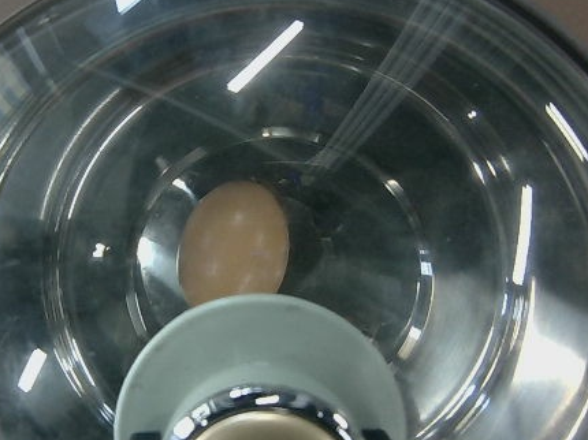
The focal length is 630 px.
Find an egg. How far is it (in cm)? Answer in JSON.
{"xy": [235, 234], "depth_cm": 25.4}
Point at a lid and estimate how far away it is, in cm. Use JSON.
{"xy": [447, 157], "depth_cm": 24.9}
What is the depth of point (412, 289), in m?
0.276
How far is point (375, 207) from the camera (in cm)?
27.3
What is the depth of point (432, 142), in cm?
24.9
